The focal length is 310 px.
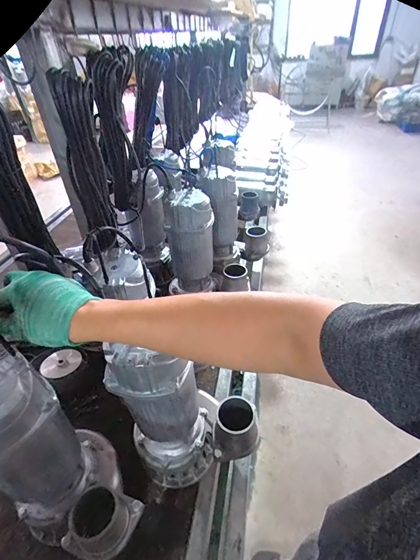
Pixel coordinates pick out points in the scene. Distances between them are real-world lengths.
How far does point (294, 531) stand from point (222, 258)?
109.4 centimetres

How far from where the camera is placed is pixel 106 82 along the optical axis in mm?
669

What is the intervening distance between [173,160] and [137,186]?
31.9 cm

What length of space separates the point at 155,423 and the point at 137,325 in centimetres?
23.0

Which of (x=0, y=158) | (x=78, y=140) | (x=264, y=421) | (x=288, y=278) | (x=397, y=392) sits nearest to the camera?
(x=397, y=392)

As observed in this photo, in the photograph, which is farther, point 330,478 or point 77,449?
point 330,478

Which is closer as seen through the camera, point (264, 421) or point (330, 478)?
point (330, 478)

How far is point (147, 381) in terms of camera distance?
425 millimetres

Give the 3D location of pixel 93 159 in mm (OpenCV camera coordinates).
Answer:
(-232, -238, 612)

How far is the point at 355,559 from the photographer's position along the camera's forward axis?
261 mm

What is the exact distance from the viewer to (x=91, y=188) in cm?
64.0

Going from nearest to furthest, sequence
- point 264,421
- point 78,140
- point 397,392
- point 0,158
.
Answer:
1. point 397,392
2. point 0,158
3. point 78,140
4. point 264,421

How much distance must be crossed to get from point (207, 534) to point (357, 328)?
0.534 metres

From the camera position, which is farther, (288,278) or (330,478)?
(288,278)

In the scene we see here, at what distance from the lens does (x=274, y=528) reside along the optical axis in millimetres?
1216

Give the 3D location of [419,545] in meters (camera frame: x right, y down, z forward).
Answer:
(0.138, 0.175, 0.204)

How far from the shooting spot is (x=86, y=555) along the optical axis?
471 millimetres

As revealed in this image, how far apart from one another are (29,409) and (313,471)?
138.5 cm

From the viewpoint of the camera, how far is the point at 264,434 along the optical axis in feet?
4.951

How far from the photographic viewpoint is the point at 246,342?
0.351 meters

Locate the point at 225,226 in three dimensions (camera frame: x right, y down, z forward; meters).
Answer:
(0.052, -0.179, 1.028)

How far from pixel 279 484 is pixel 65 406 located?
104.8 cm

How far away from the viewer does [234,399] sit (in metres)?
0.605
